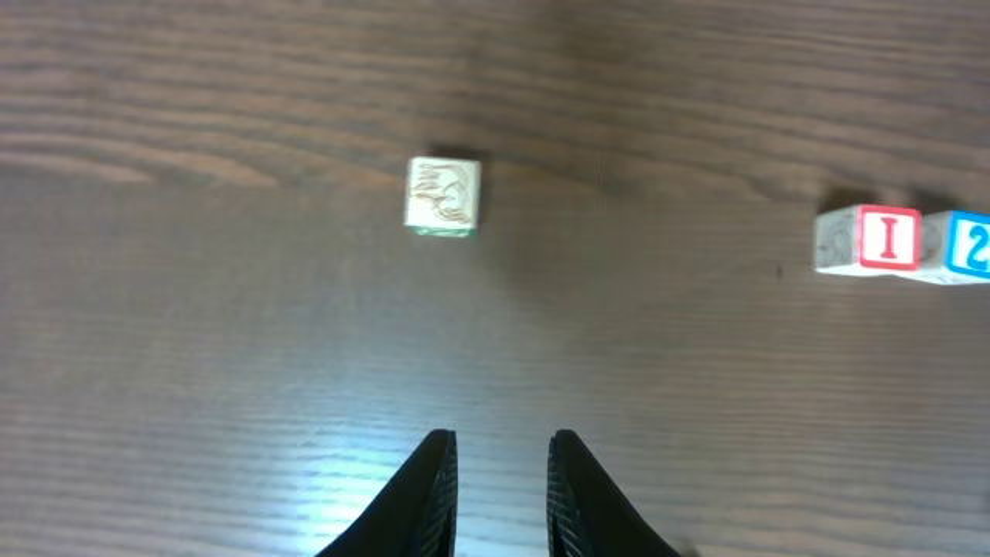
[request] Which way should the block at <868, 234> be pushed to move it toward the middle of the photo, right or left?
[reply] left
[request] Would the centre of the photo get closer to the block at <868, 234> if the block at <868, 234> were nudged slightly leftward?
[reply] yes
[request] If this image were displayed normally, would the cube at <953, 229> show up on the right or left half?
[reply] right
